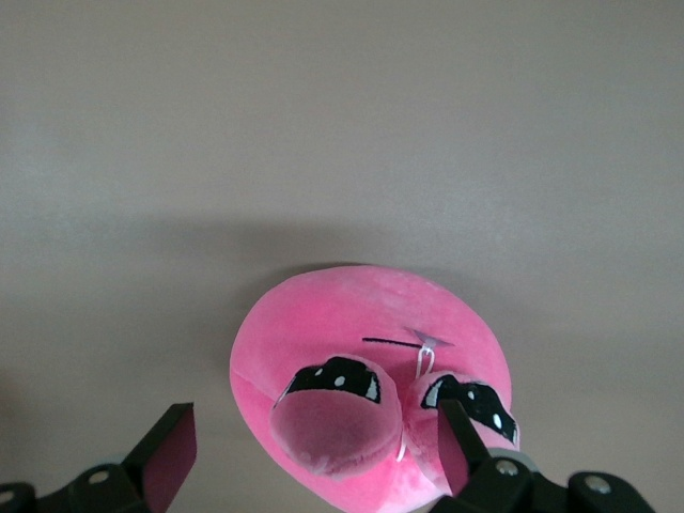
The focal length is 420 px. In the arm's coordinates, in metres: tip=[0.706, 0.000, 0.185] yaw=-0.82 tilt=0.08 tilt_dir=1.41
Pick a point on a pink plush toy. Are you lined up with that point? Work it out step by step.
Pink plush toy: at (347, 355)
Going straight down, the gripper lands at: (325, 376)
Error right in the picture ≈ 0.010 m
Error up in the picture ≈ 0.005 m
Picture right, in the arm's axes = (cos(yaw), sin(yaw)) = (cos(-0.82), sin(-0.82)) = (0.682, -0.731)
Picture up, in the arm's axes = (-sin(yaw), cos(yaw)) = (0.731, 0.682)
Move = error right × picture right + error up × picture up = 0.010 × (0.682, -0.731) + 0.005 × (0.731, 0.682) = (0.010, -0.004) m
Goal = tip + move = (0.706, 0.000) + (0.010, -0.004) = (0.716, -0.004) m
Length of the move = √(0.010² + (-0.004)²) = 0.011 m
Lined up (within 0.02 m)? 0.011 < 0.02, so yes
